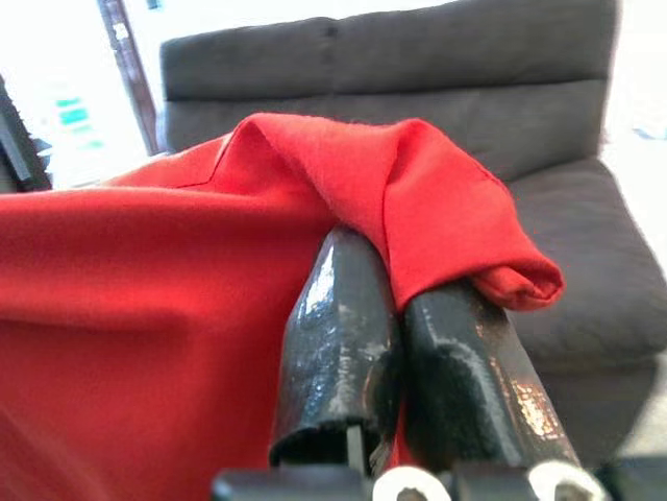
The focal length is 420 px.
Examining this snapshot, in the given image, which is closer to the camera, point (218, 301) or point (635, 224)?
point (218, 301)

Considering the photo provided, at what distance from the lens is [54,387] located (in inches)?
4.08

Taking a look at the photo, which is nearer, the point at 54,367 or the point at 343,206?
the point at 343,206

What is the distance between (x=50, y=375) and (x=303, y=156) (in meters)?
0.083

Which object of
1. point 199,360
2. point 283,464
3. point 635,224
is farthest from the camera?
point 635,224

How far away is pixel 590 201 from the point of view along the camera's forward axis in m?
0.812

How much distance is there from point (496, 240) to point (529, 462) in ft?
0.106

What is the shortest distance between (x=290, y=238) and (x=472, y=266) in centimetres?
4.5

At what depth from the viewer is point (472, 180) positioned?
7.4 centimetres

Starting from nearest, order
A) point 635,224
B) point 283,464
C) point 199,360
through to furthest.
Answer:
point 283,464 < point 199,360 < point 635,224

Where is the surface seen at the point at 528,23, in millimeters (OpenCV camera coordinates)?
(421, -475, 900)

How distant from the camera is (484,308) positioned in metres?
0.059

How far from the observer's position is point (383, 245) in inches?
2.67

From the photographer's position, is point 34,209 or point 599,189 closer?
point 34,209

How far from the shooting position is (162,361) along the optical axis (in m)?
0.095

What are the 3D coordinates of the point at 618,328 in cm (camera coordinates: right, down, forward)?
(36.4, 10.6, 53.4)

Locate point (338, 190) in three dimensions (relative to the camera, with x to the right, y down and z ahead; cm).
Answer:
(0.1, -1.0, 7.5)

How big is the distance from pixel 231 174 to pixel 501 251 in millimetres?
65

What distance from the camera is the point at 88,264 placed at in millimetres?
95

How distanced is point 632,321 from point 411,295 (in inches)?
23.74

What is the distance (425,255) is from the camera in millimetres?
63

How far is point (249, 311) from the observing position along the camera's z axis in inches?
3.65
